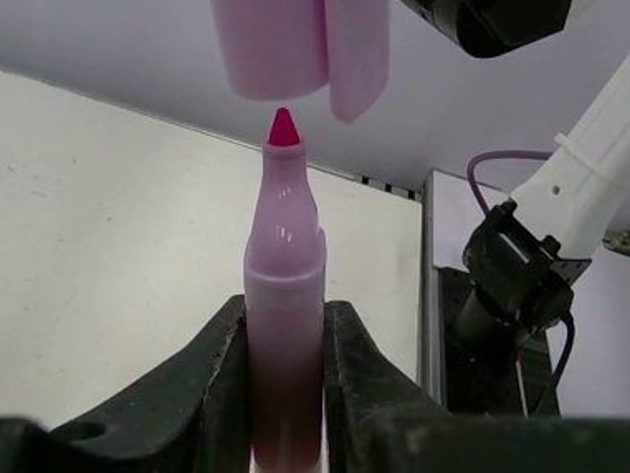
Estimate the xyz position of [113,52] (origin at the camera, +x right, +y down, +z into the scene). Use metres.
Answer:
(-0.239, -0.218, 0.767)

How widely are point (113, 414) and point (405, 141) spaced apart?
0.737 metres

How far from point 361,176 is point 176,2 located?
11.75 inches

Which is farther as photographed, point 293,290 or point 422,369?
point 422,369

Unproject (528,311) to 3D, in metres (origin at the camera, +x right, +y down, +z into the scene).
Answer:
(0.165, 0.058, 0.502)

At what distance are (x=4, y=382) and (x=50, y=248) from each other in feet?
0.458

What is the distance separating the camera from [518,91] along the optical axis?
74.2cm

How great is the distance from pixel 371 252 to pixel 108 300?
0.881ft

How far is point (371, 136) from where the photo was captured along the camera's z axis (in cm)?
79.2

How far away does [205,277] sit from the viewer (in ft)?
1.872

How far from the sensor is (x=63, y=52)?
2.537 ft

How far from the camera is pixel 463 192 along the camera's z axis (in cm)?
79.3

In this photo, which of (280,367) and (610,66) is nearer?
(280,367)

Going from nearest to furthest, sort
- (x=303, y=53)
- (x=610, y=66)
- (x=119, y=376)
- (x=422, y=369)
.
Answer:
(x=303, y=53)
(x=119, y=376)
(x=422, y=369)
(x=610, y=66)

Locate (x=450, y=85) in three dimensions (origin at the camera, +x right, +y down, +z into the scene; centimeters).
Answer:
(15.6, -17.4, 74.7)

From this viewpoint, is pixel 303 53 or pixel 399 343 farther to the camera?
pixel 399 343

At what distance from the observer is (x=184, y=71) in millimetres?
770

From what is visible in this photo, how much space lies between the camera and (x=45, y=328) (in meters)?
0.482

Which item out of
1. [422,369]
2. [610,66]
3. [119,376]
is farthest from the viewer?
[610,66]

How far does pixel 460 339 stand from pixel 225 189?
0.284m

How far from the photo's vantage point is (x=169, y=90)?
785 millimetres

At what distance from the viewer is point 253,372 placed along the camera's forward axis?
98 mm
